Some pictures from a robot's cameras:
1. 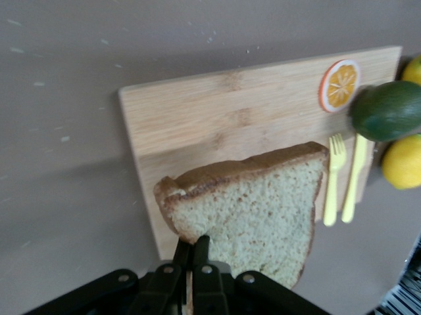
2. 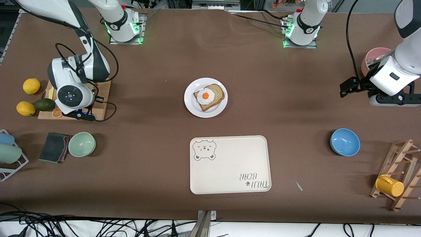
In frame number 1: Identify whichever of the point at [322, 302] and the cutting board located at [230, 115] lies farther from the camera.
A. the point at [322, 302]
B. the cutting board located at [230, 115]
A
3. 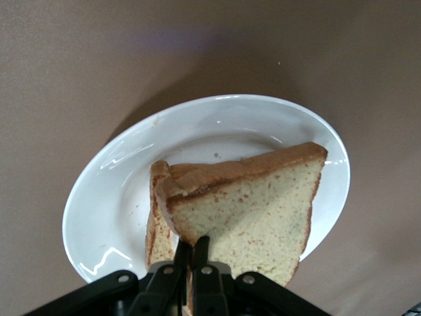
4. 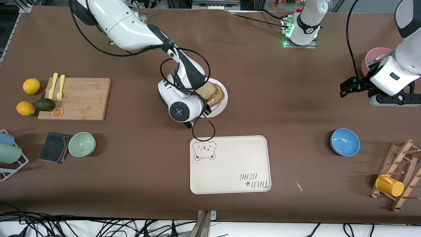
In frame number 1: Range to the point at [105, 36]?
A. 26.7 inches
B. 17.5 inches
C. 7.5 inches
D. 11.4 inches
C
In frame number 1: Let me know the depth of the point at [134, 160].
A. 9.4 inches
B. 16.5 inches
A
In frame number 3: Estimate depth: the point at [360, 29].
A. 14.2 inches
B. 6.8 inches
B
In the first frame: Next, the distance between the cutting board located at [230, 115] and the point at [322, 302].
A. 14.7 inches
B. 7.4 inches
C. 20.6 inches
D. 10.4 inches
C
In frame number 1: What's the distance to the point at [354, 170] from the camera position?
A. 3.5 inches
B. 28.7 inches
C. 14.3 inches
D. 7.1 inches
C
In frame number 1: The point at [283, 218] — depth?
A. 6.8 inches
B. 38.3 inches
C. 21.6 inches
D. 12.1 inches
A
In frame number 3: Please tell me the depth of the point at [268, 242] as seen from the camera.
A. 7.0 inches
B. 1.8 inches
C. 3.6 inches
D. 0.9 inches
A
